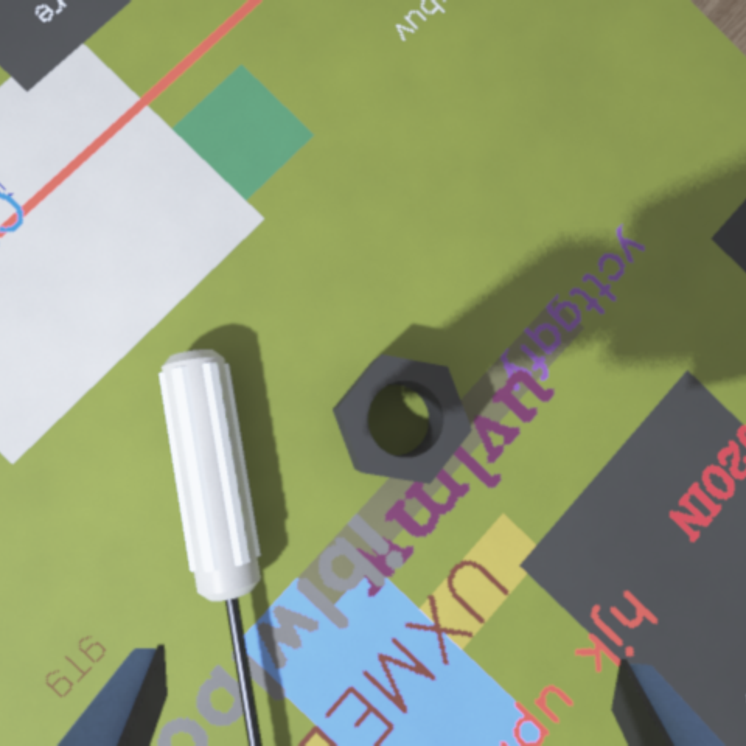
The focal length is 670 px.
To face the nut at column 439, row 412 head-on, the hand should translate 2.1 cm to the right and 1.4 cm up.
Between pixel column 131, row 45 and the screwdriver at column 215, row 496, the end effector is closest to the screwdriver at column 215, row 496.
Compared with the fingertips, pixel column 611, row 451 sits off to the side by 8.7 cm to the right.
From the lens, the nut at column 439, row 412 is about 22.2 cm away.
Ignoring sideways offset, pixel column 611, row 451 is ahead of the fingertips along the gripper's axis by 12.2 cm.
